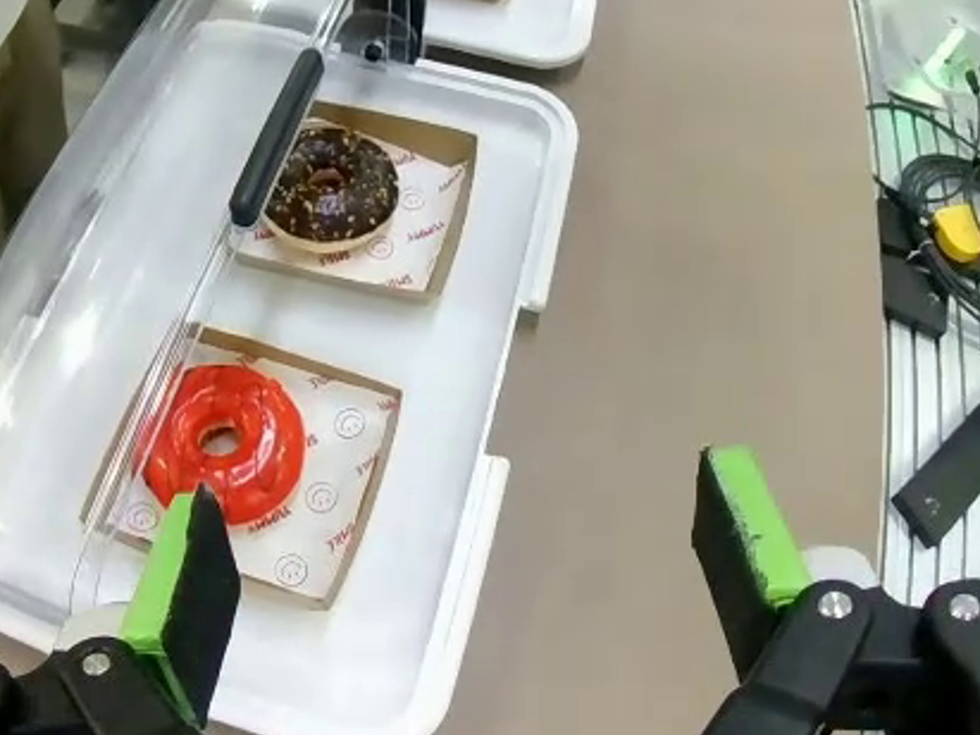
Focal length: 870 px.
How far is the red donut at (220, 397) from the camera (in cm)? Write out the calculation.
True size ≈ 7.9 cm
Opposite edges: (162, 423), (301, 464)
Size in pixels = √((301 − 162)² + (464 − 423)²) = 145 px
Distance = focal length × true size / size in pixels = 870 × 7.9 / 145 = 47.4 cm
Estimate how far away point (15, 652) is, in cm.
40.7
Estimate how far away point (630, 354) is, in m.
0.56
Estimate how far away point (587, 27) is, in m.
0.65
